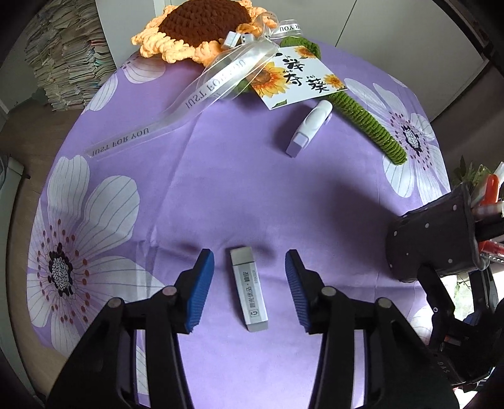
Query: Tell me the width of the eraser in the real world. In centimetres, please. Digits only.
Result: 1.6
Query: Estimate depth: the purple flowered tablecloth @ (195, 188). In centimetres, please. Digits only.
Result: 14.9
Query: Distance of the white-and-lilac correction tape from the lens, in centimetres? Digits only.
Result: 15.4
